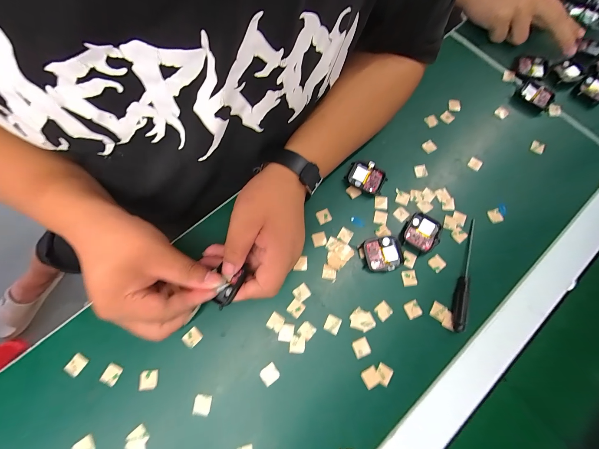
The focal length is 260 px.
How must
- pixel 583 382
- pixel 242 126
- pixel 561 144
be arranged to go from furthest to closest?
pixel 583 382
pixel 561 144
pixel 242 126

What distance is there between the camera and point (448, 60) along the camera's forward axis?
1.349 ft

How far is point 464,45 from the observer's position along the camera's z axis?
41.1cm

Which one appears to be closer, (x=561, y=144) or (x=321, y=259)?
(x=321, y=259)

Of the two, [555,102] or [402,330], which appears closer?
[402,330]

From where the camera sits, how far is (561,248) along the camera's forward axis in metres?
0.375

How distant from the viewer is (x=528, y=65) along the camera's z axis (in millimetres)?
387

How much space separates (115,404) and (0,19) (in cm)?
31.3

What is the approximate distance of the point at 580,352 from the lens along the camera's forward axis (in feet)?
2.346

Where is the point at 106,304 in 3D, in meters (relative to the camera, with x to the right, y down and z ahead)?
(-0.156, 0.064, 0.211)

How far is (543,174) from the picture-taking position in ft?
1.395

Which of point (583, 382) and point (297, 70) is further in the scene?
point (583, 382)

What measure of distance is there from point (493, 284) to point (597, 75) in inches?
14.55

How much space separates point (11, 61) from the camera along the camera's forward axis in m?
0.162

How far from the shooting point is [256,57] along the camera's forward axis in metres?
0.194

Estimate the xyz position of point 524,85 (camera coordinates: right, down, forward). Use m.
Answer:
(0.323, -0.201, 0.377)

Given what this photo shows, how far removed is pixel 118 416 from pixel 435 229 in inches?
15.14

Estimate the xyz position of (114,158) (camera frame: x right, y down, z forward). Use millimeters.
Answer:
(-182, -65, 258)

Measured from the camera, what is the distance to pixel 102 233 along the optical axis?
22.6 centimetres

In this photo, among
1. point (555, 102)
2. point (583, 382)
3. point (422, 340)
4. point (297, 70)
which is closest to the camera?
point (297, 70)

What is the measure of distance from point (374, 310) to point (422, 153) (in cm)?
21.5

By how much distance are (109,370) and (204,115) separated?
0.879 feet

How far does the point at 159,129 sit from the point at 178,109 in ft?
0.097
